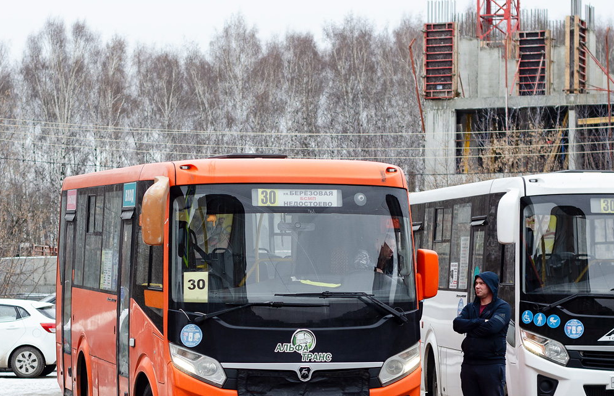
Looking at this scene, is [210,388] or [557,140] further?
[557,140]

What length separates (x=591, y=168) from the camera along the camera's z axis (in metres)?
55.2

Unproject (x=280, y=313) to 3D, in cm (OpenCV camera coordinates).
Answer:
(-23, 98, 1007)

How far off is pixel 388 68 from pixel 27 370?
58.6m

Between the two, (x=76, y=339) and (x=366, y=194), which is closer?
(x=366, y=194)

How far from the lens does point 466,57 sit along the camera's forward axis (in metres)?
59.1

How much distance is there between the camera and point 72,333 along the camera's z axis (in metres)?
14.1

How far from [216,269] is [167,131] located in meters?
63.9

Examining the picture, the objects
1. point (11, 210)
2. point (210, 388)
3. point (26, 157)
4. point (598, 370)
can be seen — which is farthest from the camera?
point (26, 157)

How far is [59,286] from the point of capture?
14823 millimetres

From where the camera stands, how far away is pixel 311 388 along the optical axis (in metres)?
10.1

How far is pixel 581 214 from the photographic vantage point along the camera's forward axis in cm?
1309

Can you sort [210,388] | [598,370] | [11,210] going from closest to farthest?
[210,388]
[598,370]
[11,210]

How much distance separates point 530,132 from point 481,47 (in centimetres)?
1091

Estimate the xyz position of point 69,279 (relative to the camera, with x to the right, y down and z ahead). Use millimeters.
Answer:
(-2855, 981, 14251)

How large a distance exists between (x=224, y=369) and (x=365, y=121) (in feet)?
230

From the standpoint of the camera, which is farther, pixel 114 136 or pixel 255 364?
pixel 114 136

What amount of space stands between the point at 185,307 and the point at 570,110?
47.1m

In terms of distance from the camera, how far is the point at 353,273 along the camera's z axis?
10.3 meters

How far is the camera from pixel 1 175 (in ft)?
204

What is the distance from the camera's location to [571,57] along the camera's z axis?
175 ft

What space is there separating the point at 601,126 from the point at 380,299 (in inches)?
1861

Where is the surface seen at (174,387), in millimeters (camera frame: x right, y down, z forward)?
(-1113, 1591, 9955)
